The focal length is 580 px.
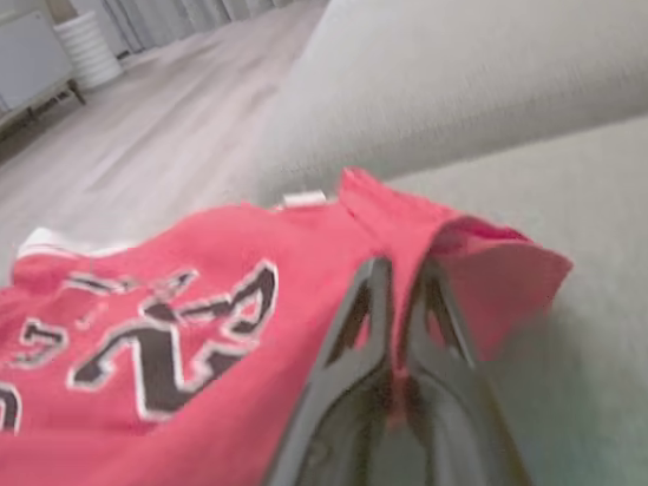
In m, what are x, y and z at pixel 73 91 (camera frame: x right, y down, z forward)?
(-1.221, -0.749, 2.992)

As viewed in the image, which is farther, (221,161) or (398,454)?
(221,161)

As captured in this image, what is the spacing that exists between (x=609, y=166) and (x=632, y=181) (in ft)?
0.070

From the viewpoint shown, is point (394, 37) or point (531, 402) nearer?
point (531, 402)

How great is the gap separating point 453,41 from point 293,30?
7.865 ft

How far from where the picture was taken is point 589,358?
0.620 feet

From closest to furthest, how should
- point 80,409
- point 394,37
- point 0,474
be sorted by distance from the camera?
point 0,474
point 80,409
point 394,37

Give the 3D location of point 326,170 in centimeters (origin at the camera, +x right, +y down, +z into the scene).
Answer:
(0.3, -6.9, 55.4)

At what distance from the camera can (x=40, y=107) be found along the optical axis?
318.4cm

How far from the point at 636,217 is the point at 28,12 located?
10.174 feet

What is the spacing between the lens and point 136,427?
0.219 m

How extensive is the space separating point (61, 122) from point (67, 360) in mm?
2868

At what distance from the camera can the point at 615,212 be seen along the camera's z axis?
251 mm

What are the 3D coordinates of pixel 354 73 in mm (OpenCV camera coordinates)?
(34, -186, 635)

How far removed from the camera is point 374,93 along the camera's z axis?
579 mm

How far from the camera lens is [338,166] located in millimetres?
550

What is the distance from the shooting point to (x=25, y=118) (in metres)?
3.055

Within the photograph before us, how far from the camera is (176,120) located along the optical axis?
84.90 inches

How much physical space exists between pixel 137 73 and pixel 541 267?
131.52 inches

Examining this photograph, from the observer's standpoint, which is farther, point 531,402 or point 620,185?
point 620,185

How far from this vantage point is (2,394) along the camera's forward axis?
25.2cm

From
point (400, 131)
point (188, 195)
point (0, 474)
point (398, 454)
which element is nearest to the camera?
point (398, 454)

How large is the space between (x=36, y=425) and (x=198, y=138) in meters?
1.731
